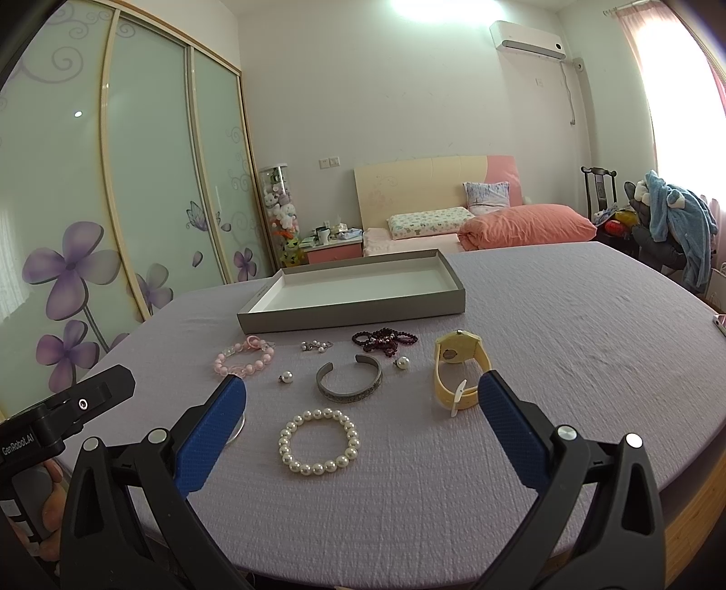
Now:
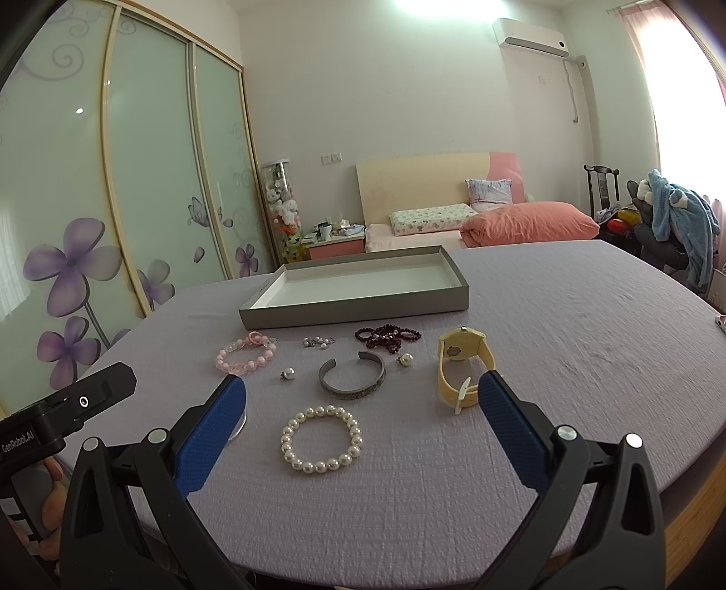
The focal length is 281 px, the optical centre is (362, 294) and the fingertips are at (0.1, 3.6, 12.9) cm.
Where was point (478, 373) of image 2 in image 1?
[474, 375]
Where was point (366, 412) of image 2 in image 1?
[363, 415]
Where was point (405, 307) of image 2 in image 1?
[402, 311]
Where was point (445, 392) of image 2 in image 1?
[441, 395]
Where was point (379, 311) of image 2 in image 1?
[376, 314]
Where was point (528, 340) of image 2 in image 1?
[524, 344]
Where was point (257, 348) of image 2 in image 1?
[255, 352]
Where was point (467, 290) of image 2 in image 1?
[463, 294]
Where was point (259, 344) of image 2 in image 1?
[257, 348]
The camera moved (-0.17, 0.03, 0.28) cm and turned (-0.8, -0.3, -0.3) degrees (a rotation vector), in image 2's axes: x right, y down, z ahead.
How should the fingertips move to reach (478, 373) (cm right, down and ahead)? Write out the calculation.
Match in image 1: (474, 375)
Lens distortion: small
Without the rotation = (474, 375) rotated by (0.8, 0.3, 0.3) degrees = (475, 372)
Parallax in x = 475 − 478 = -3 px, too small to triangulate
Depth ≈ 24.5 cm
Right of the camera ≈ 11.1 cm
Down from the camera ≈ 7.5 cm
Offset = (right, down, depth) − fingertips = (11.1, 7.5, 24.5) − (0.1, 3.6, 12.9) = (11.0, 3.9, 11.6) cm
Would the fingertips close on that exact spot? no
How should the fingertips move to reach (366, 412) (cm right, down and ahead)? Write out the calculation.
Match in image 1: (363, 415)
Lens distortion: small
Without the rotation = (363, 415) rotated by (0.8, 0.3, 0.3) degrees = (364, 410)
Parallax in x = 364 − 366 = -2 px, too small to triangulate
Depth ≈ 22.7 cm
Right of the camera ≈ 0.4 cm
Down from the camera ≈ 10.1 cm
Offset = (right, down, depth) − fingertips = (0.4, 10.1, 22.7) − (0.1, 3.6, 12.9) = (0.3, 6.5, 9.8) cm
Would the fingertips close on that exact spot? no
